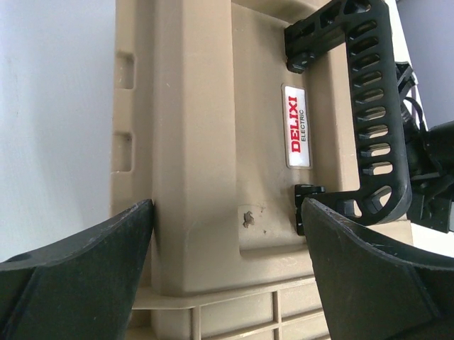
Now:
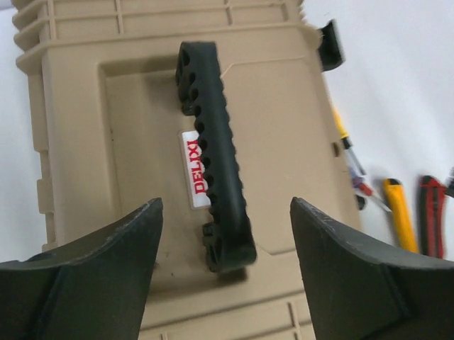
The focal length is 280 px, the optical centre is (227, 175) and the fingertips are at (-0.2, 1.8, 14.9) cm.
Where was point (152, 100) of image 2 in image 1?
[260, 42]
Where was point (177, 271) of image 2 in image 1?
[269, 229]
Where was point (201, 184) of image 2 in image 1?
[297, 143]
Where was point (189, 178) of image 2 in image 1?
[288, 135]
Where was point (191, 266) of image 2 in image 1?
[281, 226]
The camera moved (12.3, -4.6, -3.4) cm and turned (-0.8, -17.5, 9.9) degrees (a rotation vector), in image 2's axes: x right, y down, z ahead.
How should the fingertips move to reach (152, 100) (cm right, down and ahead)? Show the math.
Match in image 1: (260, 42)
Lens distortion: small
Corrected for the turn = (260, 42) rotated by (0.8, 17.5, -9.9) degrees = (326, 15)
Parallax in x = 326 - 152 = 174 px
Pixels from centre = 326 - 227 = 99 px
Depth = (focal length * move right - pixels from centre * move ahead) / parallax = (280 * 12.3 - 99 * (-3.4)) / 174 = (3444 - (-336.6)) / 174 = 3780.6 / 174 = 21.7 cm
Right of the camera = (x - centre x) * depth / focal length = (152 - 227) * 21.7 / 280 = -5.8 cm
Down from the camera = (y - centre y) * depth / focal length = (100 - 175) * 21.7 / 280 = -5.8 cm
Offset = (right, down, depth) - fingertips = (-5.8, -5.8, 21.7) - (-0.2, 1.8, 14.9) = (-5.6, -7.6, 6.8) cm
Would the fingertips close on that exact spot? no
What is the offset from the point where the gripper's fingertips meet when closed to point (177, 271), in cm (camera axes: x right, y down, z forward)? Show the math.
Match in image 1: (269, 229)
Lens distortion: small
Corrected for the turn = (269, 229) rotated by (0.8, 17.5, -9.9) degrees = (373, 214)
Parallax in x = 373 - 177 = 196 px
Pixels from centre = 373 - 227 = 146 px
Depth = (focal length * move right - pixels from centre * move ahead) / parallax = (280 * 12.3 - 146 * (-3.4)) / 196 = (3444 - (-496.4)) / 196 = 3940.4 / 196 = 20.1 cm
Right of the camera = (x - centre x) * depth / focal length = (177 - 227) * 20.1 / 280 = -3.6 cm
Down from the camera = (y - centre y) * depth / focal length = (271 - 175) * 20.1 / 280 = 6.9 cm
Offset = (right, down, depth) - fingertips = (-3.6, 6.9, 20.1) - (-0.2, 1.8, 14.9) = (-3.4, 5.1, 5.2) cm
Would the fingertips close on that exact spot? no
